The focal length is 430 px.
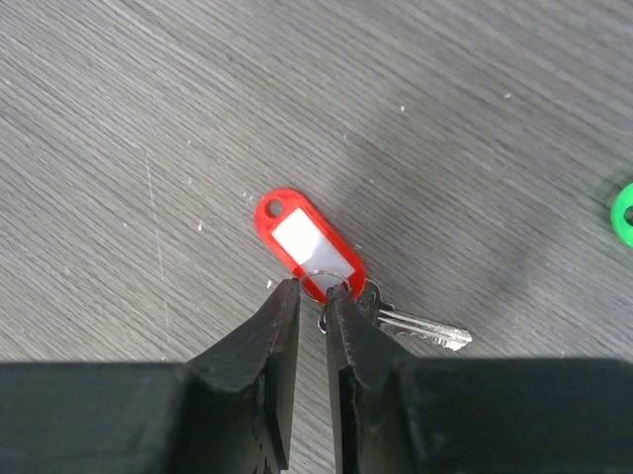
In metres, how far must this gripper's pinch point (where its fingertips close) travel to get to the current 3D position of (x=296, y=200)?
0.033

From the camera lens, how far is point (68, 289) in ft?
0.596

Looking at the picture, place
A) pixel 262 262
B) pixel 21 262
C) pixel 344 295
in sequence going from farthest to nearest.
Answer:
1. pixel 21 262
2. pixel 262 262
3. pixel 344 295

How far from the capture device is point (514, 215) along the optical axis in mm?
139

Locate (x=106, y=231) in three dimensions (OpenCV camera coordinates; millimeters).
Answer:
(-85, -2, 174)

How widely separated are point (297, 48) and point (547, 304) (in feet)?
0.396

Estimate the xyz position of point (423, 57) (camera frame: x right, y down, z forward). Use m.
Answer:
(0.035, -0.058, 0.139)

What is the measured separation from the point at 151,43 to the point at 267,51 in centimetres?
4.6

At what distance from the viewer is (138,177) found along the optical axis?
16.7cm

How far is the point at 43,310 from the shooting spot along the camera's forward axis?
0.186m

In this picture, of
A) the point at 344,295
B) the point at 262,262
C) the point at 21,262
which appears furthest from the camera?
the point at 21,262

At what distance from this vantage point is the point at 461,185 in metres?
0.141

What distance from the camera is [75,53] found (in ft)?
0.546

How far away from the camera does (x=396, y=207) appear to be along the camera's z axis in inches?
5.79

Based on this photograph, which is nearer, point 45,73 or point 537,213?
point 537,213

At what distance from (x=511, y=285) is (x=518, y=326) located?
0.56 inches

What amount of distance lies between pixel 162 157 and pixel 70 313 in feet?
0.266

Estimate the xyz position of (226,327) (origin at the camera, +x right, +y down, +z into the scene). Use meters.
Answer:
(-0.035, 0.035, 0.167)

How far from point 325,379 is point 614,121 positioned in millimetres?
129

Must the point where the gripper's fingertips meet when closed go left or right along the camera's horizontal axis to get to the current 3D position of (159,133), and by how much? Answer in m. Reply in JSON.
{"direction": "left", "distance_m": 0.057}

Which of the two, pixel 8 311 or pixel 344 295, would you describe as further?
pixel 8 311

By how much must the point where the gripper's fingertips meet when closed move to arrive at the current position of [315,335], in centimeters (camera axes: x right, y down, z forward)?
(0.1, 1.7, 1.1)

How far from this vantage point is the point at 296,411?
0.166m

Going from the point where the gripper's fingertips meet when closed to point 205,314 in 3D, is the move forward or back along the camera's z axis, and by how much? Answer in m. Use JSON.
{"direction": "forward", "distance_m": 0.020}

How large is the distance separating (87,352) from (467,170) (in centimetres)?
17.1

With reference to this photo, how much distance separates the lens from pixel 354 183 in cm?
14.9

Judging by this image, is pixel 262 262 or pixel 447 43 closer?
pixel 447 43
